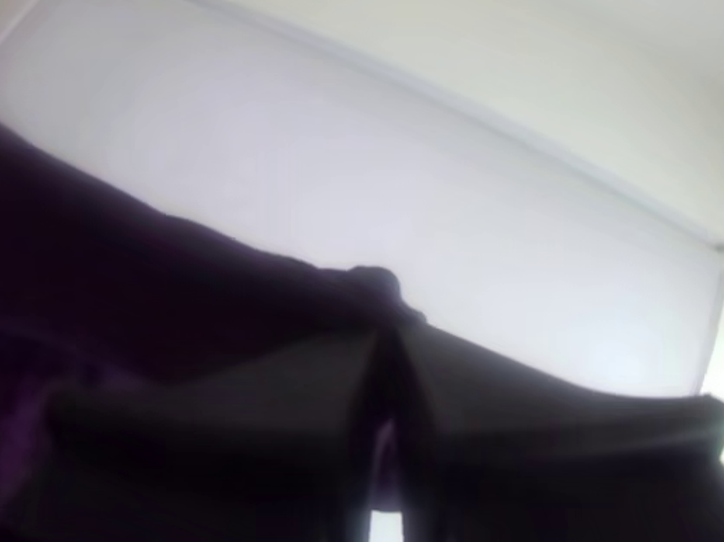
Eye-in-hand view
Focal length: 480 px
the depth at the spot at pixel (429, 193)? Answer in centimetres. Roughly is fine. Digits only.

88

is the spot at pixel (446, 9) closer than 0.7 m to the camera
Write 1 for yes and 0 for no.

0

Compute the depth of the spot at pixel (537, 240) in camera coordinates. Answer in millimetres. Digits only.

872

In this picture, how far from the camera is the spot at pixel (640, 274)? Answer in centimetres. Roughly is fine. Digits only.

86

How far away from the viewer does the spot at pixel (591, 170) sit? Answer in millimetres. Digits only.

902

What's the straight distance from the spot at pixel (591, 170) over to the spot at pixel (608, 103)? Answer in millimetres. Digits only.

179

